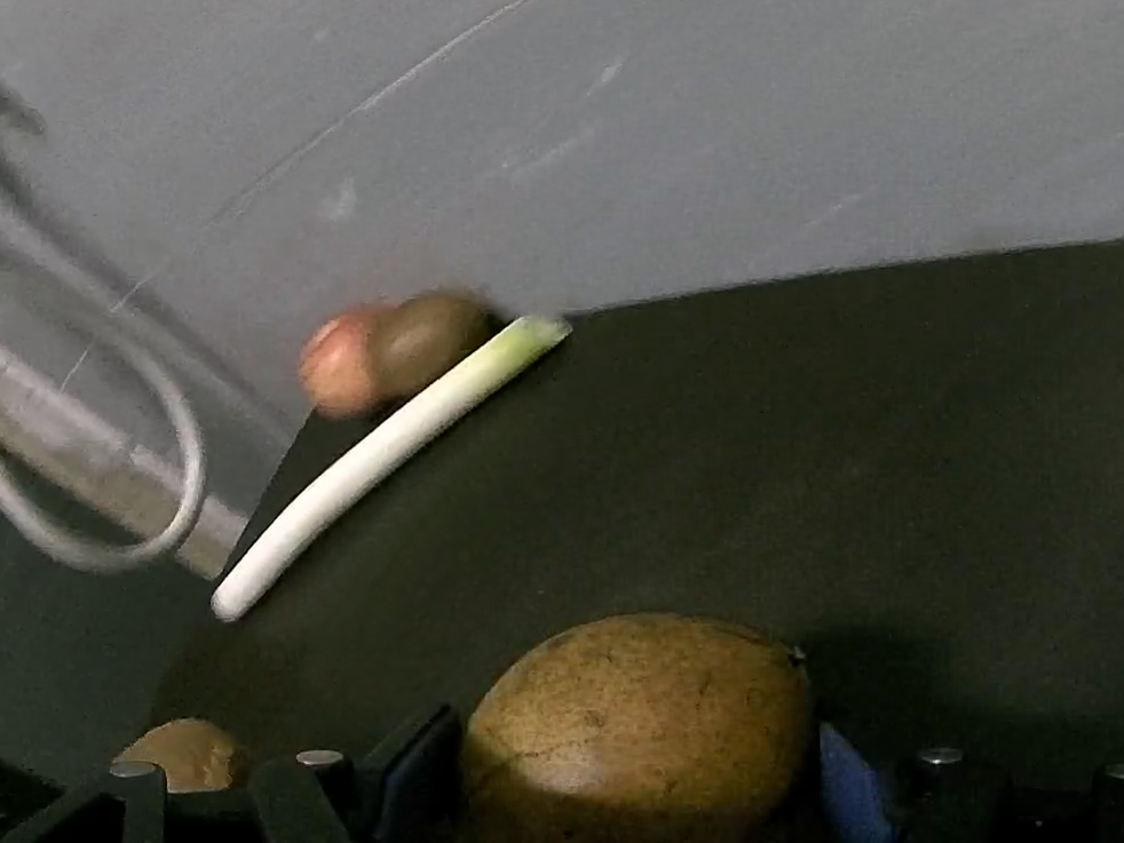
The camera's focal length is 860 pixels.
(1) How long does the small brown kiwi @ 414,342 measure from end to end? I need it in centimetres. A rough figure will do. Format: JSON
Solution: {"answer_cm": 6}
